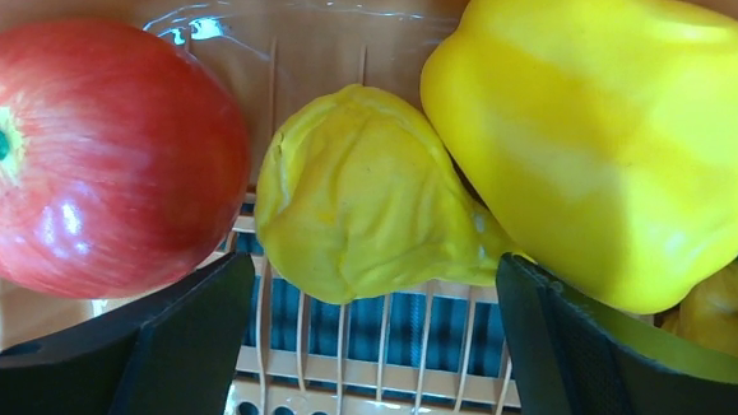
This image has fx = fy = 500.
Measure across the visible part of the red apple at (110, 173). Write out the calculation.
Physical size ~ 7.5 cm
Endpoints: (110, 22), (110, 297)
Apparent size = 297 - 22 = 275 px
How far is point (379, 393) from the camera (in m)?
0.203
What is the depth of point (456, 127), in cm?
13.3
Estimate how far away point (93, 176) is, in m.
0.119
